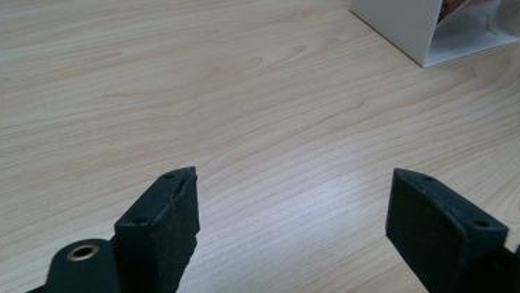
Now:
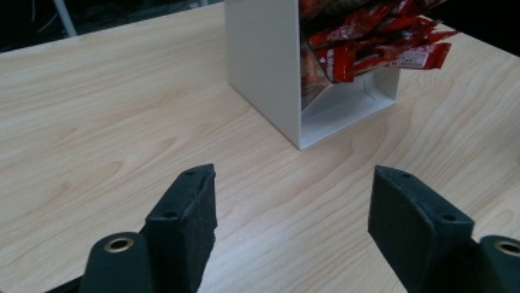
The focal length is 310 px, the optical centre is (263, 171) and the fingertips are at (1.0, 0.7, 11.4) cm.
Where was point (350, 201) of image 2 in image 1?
[473, 112]
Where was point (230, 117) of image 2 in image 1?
[354, 36]
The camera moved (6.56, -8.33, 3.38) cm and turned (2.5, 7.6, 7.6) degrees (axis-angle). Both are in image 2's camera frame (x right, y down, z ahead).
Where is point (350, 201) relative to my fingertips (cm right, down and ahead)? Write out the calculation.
In image 1: (473, 112)
Lens distortion: small
Corrected for the turn = (473, 112) rotated by (-2.5, -7.6, -7.6) degrees = (409, 107)
Parallax in y = 107 − 201 = -94 px
Pixels from centre = 107 − 171 = -64 px
Depth = (focal length × move down − pixels from centre × move ahead) / parallax = (310 × (-8.33) − (-64) × 3.38) / (-94) = (-2582.3 − (-216.32)) / (-94) = -2365.98 / (-94) = 25.2 cm
Right of the camera = (x − centre x) × depth / focal length = (350 − 263) × 25.2 / 310 = 7.1 cm
Down from the camera = (y − centre y) × depth / focal length = (201 − 171) × 25.2 / 310 = 2.4 cm
From the fingertips = (right, down, depth) − fingertips = (7.1, 2.4, 25.2) − (1.0, 0.7, 11.4) = (6.1, 1.7, 13.8) cm
Is that point where the fingertips would close? no
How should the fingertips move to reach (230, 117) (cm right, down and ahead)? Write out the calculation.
In image 1: (354, 36)
Lens distortion: small
Corrected for the turn = (354, 36) rotated by (-2.5, -7.6, -7.6) degrees = (293, 47)
Parallax in y = 47 − 117 = -70 px
Pixels from centre = 47 − 171 = -124 px
Depth = (focal length × move down − pixels from centre × move ahead) / parallax = (310 × (-8.33) − (-124) × 3.38) / (-70) = (-2582.3 − (-419.12)) / (-70) = -2163.18 / (-70) = 30.9 cm
Right of the camera = (x − centre x) × depth / focal length = (230 − 263) × 30.9 / 310 = -3.3 cm
Down from the camera = (y − centre y) × depth / focal length = (117 − 171) × 30.9 / 310 = -5.4 cm
From the fingertips = (right, down, depth) − fingertips = (-3.3, -5.4, 30.9) − (1.0, 0.7, 11.4) = (-4.3, -6.1, 19.5) cm
Is that point where the fingertips would close? no
